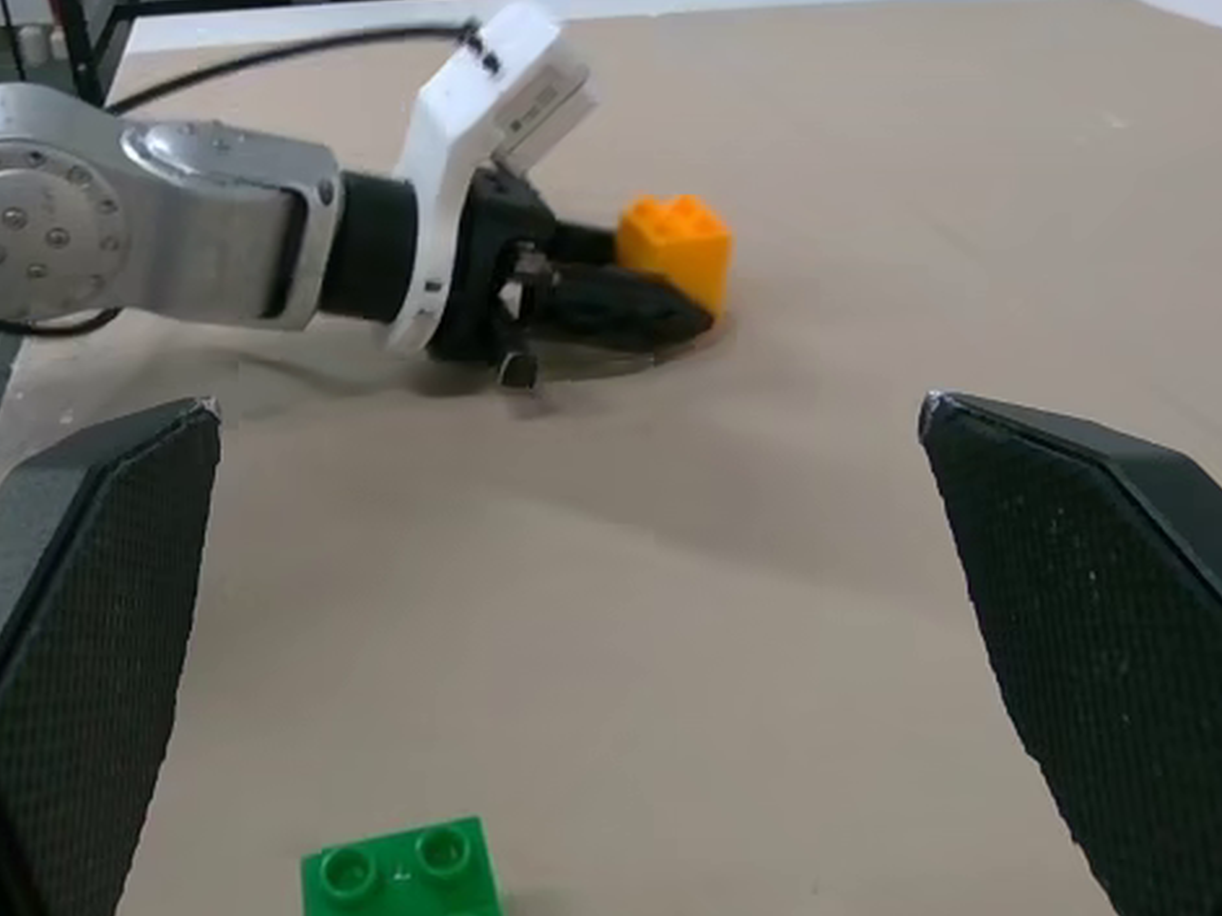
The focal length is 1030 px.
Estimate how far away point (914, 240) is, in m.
0.441
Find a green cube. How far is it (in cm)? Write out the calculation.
Location: (403, 888)
Edge pixels: (302, 879), (496, 879)
Span in pixels = 496 - 302 = 194 px
Physical span ≈ 3.2 cm
Depth = focal length * physical span / span in pixels = 1030 * 3.2 / 194 = 17.0 cm
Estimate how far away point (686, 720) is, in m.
0.231
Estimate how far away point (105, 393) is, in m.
0.355
